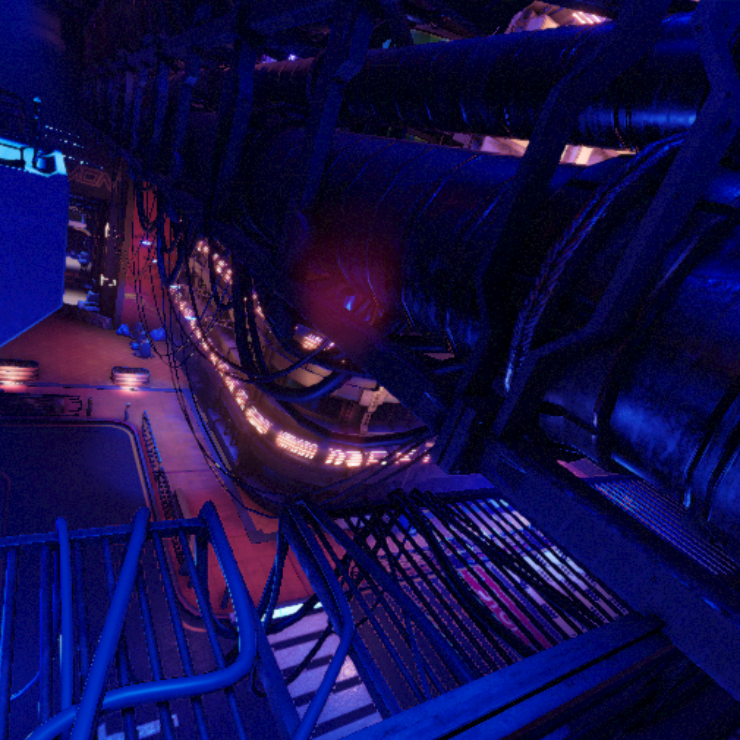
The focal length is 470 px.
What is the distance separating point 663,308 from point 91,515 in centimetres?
2234

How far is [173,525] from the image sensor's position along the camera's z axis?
10.7 feet

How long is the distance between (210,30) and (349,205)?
14.5 ft

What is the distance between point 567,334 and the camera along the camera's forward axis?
1.91 metres

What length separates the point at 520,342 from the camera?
7.16 ft

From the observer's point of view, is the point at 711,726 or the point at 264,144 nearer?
the point at 711,726

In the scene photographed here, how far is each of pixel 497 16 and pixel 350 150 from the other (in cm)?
181

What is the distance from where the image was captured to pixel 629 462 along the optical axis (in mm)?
2198

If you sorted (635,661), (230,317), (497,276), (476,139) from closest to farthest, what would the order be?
(635,661) < (497,276) < (476,139) < (230,317)

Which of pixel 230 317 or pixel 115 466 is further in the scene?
pixel 230 317

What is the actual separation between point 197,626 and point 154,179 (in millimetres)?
14705

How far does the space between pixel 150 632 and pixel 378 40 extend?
6.53 metres

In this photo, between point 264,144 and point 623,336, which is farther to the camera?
point 264,144

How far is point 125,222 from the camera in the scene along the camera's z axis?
1326 inches

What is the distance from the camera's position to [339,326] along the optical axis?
325cm

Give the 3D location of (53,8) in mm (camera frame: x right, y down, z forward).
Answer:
(-17456, -19777, 26350)

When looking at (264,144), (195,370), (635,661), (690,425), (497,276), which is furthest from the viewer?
(195,370)

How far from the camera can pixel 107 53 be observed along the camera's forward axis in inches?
727

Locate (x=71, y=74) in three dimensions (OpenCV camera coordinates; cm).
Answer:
(-1948, -1910, 3089)

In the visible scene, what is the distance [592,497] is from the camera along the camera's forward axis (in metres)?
1.86

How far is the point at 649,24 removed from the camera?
190 cm

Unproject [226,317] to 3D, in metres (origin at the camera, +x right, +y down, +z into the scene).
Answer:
(-8.51, -3.02, 27.46)

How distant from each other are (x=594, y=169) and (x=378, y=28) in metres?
4.75
